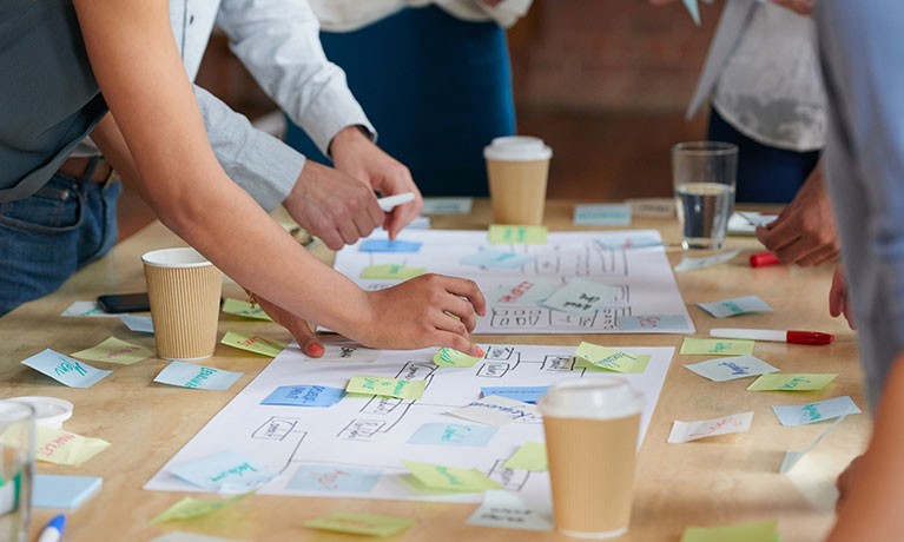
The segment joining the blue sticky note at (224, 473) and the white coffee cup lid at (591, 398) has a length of 0.4 m.
